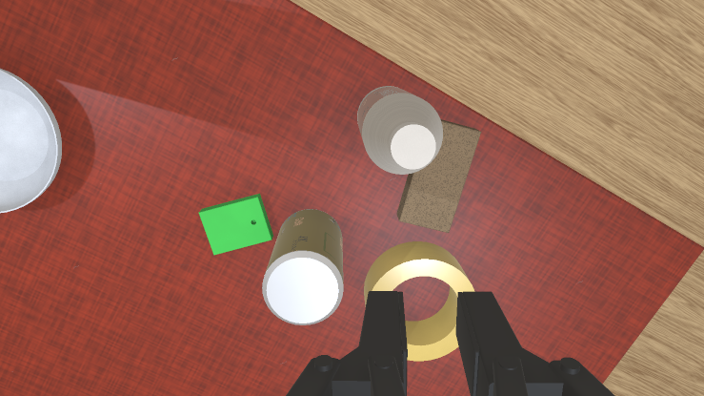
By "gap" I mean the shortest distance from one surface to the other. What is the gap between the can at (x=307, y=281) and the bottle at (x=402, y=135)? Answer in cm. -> 8.5
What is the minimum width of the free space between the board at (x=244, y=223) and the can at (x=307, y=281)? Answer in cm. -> 0.6
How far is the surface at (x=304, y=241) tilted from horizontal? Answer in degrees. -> 90
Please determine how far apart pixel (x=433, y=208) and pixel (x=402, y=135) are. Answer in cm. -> 18.2
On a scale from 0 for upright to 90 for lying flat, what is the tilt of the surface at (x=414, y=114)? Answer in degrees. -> 27
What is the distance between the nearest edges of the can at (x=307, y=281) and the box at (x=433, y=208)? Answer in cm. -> 6.0
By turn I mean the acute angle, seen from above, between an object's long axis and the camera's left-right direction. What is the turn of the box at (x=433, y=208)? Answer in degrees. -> 75
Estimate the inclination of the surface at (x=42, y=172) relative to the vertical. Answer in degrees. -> 59
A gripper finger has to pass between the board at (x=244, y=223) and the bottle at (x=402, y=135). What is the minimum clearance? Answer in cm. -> 12.0
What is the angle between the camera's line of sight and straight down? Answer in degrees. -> 16
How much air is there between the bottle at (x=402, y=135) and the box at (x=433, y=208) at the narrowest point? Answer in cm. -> 0.5
